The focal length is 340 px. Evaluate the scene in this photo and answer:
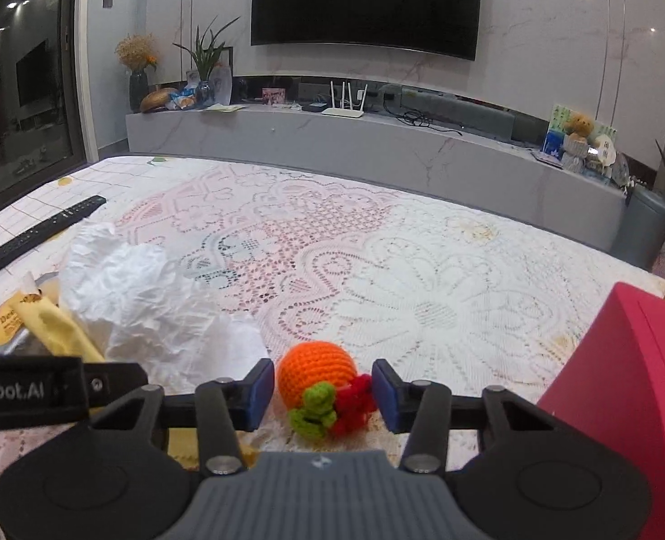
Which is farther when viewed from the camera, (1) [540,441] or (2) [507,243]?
(2) [507,243]

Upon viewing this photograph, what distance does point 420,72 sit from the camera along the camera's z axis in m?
1.453

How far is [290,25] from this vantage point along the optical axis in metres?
1.441

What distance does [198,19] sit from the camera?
5.319 ft

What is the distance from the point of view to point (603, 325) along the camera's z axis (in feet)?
0.295

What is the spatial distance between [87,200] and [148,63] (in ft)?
7.314

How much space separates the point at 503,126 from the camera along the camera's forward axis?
1.477 metres

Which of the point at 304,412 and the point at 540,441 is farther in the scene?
the point at 304,412

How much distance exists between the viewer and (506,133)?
1490 millimetres

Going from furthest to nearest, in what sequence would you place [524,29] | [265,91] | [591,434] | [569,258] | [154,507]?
1. [265,91]
2. [524,29]
3. [569,258]
4. [591,434]
5. [154,507]

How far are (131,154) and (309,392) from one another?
2586 mm

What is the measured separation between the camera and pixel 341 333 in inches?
8.78

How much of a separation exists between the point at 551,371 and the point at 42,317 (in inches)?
13.26

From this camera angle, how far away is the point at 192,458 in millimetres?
132

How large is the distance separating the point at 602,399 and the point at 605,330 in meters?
0.024

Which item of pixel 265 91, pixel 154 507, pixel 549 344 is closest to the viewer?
pixel 154 507

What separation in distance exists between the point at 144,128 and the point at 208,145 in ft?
2.019

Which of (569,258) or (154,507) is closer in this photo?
(154,507)

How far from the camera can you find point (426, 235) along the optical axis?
0.347 meters

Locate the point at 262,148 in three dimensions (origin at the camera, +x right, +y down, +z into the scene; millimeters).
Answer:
(-374, -657, 1727)

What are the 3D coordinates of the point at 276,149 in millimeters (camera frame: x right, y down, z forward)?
(-290, -637, 1699)

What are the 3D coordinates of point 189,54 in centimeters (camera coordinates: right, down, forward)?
(-94.4, -146.4, 180.1)

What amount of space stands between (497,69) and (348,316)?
5.424 feet
